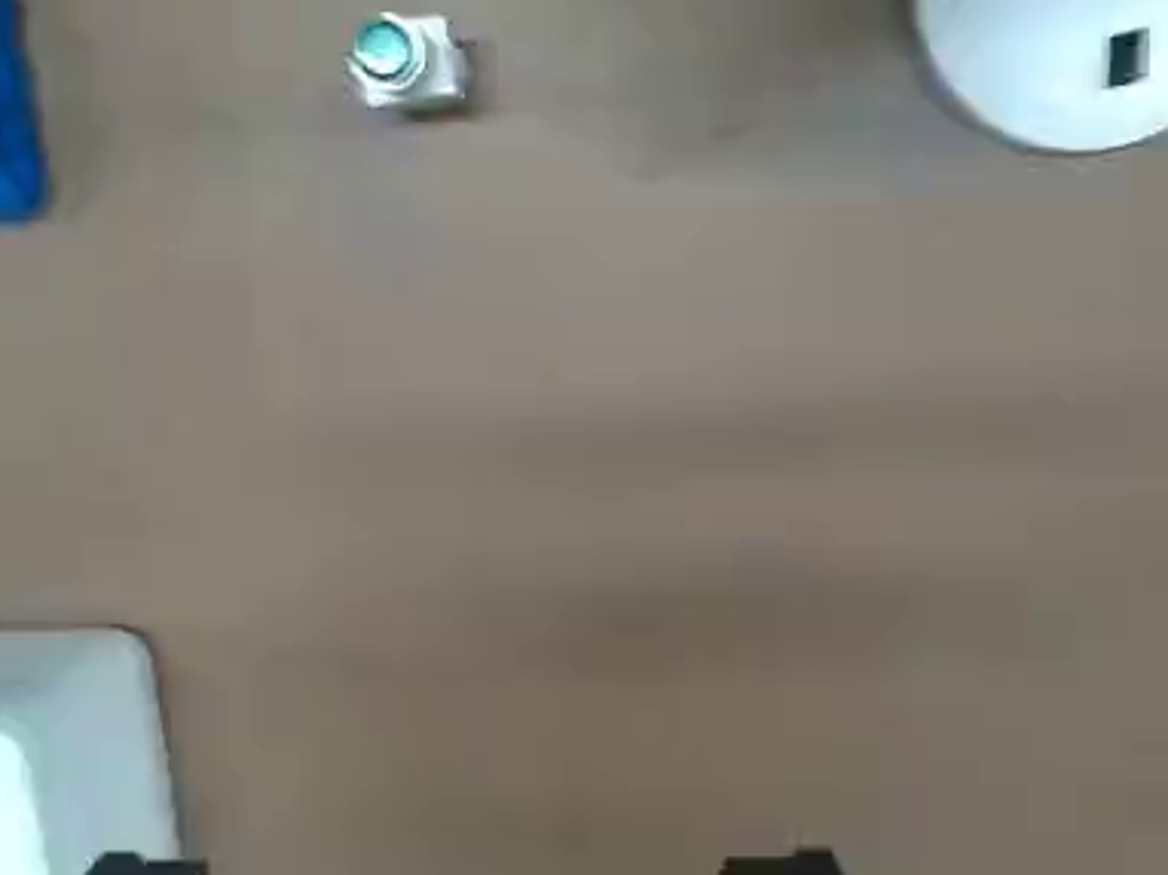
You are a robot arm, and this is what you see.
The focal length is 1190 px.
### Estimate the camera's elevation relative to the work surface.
It's 0.531 m up.

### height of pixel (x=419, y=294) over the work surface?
It's 0.000 m up.

